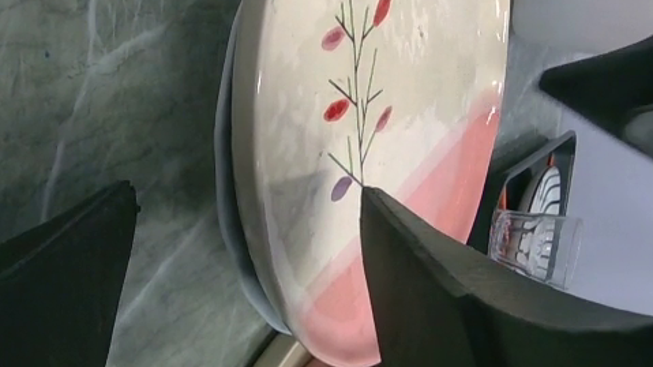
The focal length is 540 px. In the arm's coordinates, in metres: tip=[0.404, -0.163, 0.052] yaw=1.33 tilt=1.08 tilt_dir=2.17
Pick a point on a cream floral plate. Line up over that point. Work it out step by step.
Cream floral plate: at (371, 55)
Going straight down, the gripper lands at: (246, 196)
Error right in the image ≈ 0.051 m
Error up in the image ≈ 0.039 m
Image right, in the arm's axes = (cos(yaw), sin(yaw)) = (cos(1.33), sin(1.33)) = (0.238, 0.971)
Image up, in the arm's axes = (-sin(yaw), cos(yaw)) = (-0.971, 0.238)
Move = error right * image right + error up * image up = 0.051 * (0.238, 0.971) + 0.039 * (-0.971, 0.238) = (-0.026, 0.059) m
Target = tip + move = (0.404, -0.163) + (-0.026, 0.059) = (0.378, -0.104) m
Distance to move = sqrt((-0.026)^2 + 0.059^2) = 0.064 m
Lined up before moving (within 0.02 m)? 0.064 >= 0.02, so no
